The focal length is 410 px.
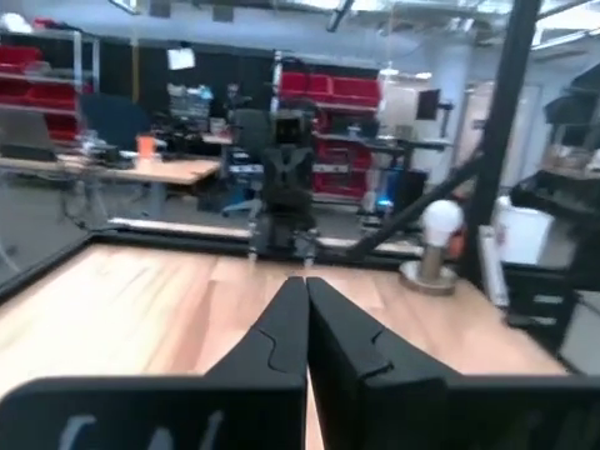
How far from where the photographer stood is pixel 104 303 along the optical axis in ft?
1.797

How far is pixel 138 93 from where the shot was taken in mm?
4489

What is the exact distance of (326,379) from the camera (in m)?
0.081

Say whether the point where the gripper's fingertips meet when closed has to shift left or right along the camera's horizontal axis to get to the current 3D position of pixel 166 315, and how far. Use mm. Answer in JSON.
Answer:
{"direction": "left", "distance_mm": 184}

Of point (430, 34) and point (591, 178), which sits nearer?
point (591, 178)

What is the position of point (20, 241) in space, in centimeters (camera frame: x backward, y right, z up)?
(-275.1, -200.9, -12.1)

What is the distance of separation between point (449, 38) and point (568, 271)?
4581mm

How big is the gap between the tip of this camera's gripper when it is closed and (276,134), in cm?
53.2

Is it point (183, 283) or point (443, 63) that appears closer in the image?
point (183, 283)

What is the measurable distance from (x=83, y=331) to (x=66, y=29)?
484.4 cm

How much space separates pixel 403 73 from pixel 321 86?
0.933 meters

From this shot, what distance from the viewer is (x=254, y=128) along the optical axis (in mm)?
3842

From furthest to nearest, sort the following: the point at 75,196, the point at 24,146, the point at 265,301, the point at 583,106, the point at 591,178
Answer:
the point at 583,106 > the point at 75,196 > the point at 24,146 > the point at 591,178 > the point at 265,301

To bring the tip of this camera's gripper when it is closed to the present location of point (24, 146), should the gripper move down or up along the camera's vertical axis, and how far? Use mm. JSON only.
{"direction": "up", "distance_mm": 432}

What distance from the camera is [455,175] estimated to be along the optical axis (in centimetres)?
75.9

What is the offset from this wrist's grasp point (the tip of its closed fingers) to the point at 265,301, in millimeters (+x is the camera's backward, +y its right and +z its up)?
(-501, -55, -96)

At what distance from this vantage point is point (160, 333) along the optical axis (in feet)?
1.613

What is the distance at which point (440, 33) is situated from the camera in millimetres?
4667

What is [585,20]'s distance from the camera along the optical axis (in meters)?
4.286

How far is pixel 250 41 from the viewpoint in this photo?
4.546m

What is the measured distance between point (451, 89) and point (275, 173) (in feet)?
15.471

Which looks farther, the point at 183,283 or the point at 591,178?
the point at 591,178

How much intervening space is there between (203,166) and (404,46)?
3322 millimetres

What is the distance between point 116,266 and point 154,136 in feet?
6.514

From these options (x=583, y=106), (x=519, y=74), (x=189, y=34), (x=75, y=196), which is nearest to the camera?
(x=519, y=74)

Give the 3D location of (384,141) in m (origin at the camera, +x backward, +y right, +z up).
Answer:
(-4.473, 0.903, 0.900)

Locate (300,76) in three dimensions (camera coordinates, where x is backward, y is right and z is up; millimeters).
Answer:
(-4527, -2, 1648)
